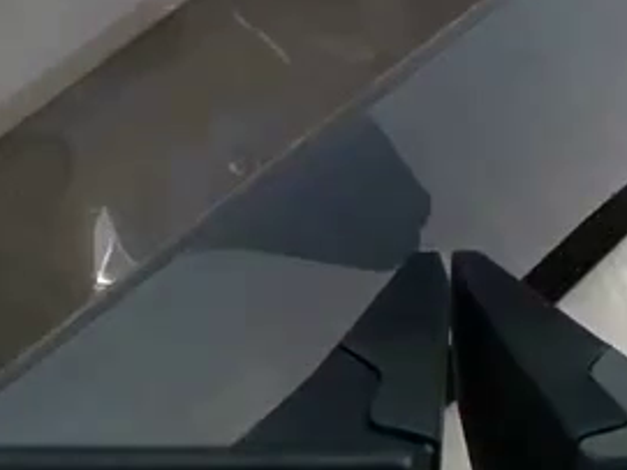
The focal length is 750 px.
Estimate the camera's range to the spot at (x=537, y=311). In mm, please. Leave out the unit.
83

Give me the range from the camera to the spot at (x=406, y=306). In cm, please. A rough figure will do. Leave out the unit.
8

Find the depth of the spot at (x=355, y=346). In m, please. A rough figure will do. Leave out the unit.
0.08

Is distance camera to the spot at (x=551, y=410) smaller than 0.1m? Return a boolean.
True

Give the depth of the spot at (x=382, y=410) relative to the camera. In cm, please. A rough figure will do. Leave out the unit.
6

